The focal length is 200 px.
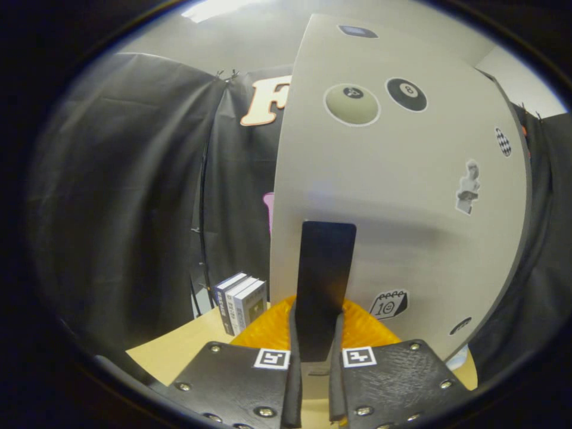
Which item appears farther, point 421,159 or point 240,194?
point 240,194

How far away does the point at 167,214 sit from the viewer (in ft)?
2.209

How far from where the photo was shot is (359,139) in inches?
5.06

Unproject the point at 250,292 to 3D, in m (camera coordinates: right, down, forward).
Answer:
(-0.058, 0.135, 0.274)

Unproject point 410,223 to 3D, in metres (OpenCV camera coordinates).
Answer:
(0.093, 0.007, 0.126)

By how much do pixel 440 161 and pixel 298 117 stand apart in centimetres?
12.4

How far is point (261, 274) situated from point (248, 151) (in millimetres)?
522

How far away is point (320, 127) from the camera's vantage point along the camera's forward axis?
0.132 metres

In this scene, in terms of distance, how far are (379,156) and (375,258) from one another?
0.291 ft

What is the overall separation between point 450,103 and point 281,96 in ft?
2.108

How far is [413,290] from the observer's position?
0.127 m

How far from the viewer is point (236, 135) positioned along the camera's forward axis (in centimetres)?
69.3

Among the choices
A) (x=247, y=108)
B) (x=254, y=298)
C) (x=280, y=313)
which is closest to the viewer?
(x=280, y=313)

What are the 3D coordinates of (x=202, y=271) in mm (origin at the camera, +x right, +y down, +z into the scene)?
(-401, 299, 827)

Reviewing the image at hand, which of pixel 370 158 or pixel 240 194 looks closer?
pixel 370 158

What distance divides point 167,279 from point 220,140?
27.09 inches

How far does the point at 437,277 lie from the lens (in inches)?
4.86

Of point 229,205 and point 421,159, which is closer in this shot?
point 421,159

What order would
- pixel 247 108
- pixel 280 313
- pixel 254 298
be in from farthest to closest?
pixel 247 108
pixel 254 298
pixel 280 313

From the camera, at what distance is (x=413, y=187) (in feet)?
0.408

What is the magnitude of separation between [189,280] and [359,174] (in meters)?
0.880

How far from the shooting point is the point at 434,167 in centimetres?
12.0

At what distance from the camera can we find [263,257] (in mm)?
688
